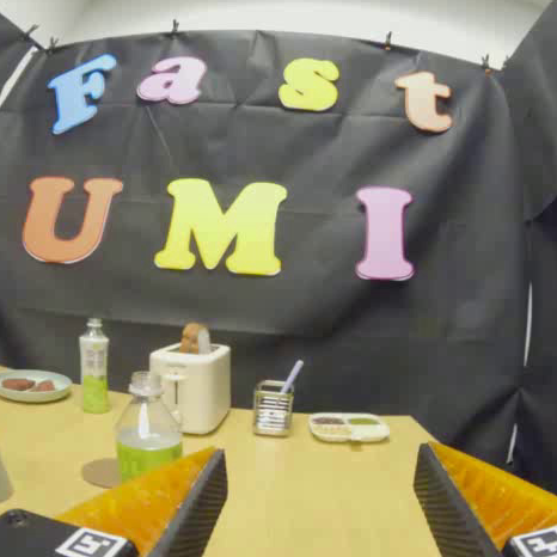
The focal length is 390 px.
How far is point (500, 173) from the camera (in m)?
1.01
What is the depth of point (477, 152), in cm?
103.6
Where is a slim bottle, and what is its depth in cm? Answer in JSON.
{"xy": [96, 366], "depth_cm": 66.9}
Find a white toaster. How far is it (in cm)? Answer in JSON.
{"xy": [193, 386], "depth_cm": 66.0}
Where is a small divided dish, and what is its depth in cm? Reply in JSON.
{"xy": [350, 427], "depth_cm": 72.7}
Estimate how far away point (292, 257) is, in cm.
99.6
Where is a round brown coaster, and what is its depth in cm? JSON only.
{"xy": [98, 473], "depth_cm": 40.4}
